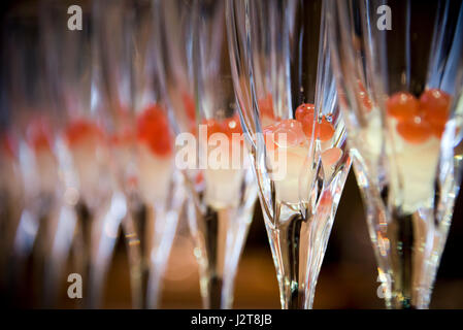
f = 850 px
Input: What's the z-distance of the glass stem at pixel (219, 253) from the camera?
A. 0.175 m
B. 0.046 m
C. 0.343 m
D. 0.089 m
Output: C
